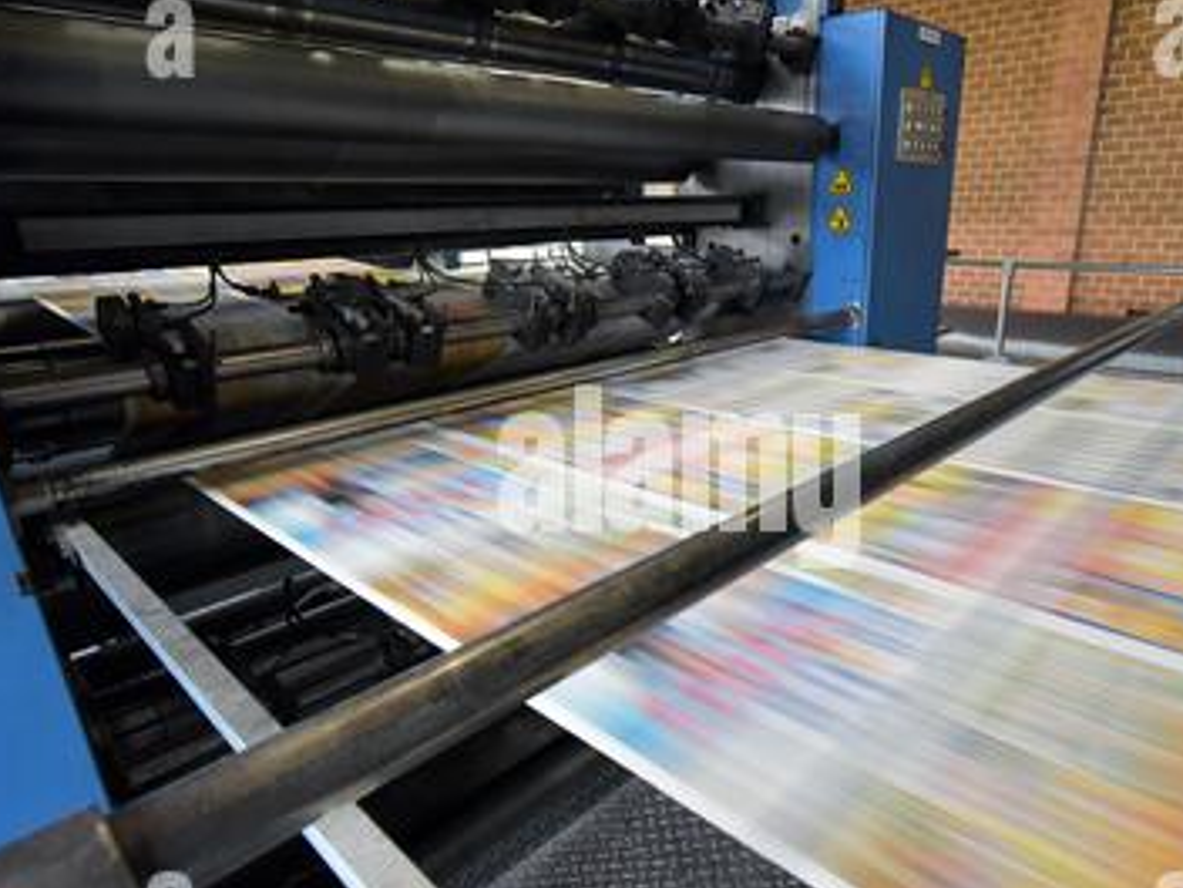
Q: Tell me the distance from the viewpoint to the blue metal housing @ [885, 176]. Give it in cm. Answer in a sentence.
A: In this image, the depth of the blue metal housing @ [885, 176] is roughly 315.2 cm.
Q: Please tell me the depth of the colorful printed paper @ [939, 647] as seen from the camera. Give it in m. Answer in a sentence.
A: The camera sees the colorful printed paper @ [939, 647] at a depth of 1.311 m.
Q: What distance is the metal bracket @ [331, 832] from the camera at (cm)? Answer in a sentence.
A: Seen from the camera, the metal bracket @ [331, 832] lies at a depth of 106.4 cm.
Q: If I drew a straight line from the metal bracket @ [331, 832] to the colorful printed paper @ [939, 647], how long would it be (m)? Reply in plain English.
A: Straight-line distance, the metal bracket @ [331, 832] to the colorful printed paper @ [939, 647]: 0.777 m.
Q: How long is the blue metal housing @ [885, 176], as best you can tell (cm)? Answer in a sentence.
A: Taking its longest dimension, the blue metal housing @ [885, 176] measures about 106.4 cm.
